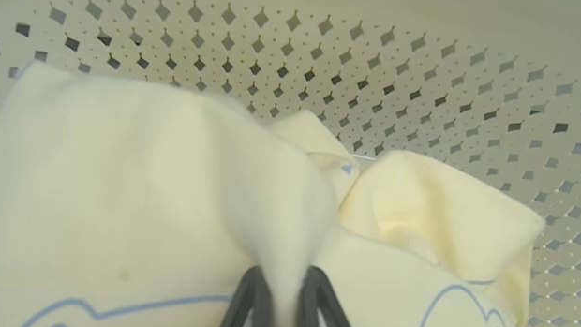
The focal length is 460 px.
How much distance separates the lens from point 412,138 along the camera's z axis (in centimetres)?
23.3

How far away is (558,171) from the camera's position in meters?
0.183

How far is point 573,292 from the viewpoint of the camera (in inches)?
6.84

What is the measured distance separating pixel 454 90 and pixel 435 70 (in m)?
0.014

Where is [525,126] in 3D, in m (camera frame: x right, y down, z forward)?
(0.095, -0.015, 0.189)

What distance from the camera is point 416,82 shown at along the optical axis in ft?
0.665

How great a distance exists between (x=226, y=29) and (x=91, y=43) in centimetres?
5.8

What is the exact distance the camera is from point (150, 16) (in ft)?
0.606

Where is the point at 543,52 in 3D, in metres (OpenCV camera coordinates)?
(0.089, -0.039, 0.166)

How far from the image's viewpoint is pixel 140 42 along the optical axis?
0.197 metres

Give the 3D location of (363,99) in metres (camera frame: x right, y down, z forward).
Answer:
(0.033, -0.029, 0.220)

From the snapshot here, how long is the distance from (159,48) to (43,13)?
0.045 meters

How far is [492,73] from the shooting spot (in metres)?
0.184

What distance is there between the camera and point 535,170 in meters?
0.192

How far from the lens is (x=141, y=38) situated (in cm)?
19.5
